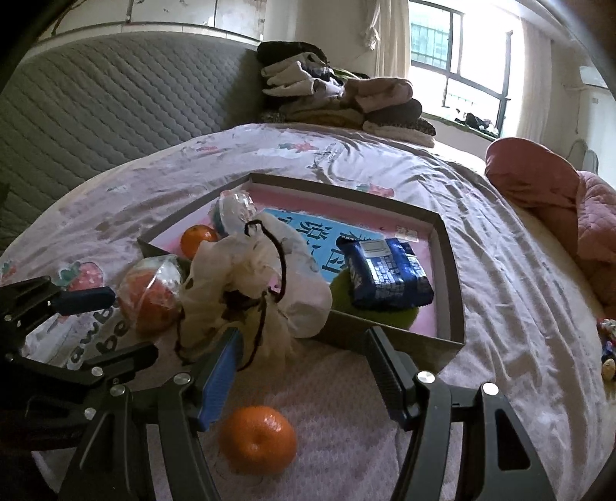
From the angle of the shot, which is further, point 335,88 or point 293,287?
point 335,88

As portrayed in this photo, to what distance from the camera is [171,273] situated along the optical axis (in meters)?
0.15

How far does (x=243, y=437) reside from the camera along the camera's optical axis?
0.288ft

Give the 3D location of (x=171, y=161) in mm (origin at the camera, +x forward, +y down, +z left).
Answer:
(506, -285, 356)

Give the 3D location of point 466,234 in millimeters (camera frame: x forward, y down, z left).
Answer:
(305, -54, -252)

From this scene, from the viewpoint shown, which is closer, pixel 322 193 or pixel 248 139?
pixel 322 193

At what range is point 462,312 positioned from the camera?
14.6 centimetres

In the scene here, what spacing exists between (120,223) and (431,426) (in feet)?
1.36

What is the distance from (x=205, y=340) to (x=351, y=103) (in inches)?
53.05

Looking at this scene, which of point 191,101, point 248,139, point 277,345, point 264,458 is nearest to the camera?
point 264,458

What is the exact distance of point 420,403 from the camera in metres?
0.06

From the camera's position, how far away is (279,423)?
0.10 m

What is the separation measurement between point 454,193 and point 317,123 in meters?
0.96

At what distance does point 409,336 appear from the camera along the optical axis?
0.13m

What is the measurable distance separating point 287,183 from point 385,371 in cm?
32.5

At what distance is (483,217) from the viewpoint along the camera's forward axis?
0.36 metres

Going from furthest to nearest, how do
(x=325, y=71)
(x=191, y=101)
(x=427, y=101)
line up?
(x=427, y=101) > (x=325, y=71) > (x=191, y=101)

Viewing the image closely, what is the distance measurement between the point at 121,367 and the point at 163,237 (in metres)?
0.18

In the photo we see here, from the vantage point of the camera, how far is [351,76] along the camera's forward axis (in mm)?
1395

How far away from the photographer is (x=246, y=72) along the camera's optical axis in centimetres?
96.0

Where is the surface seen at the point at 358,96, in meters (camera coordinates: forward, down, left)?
(0.964, -0.896, -0.273)

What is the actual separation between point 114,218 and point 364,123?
3.890 feet

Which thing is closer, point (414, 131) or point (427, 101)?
point (414, 131)
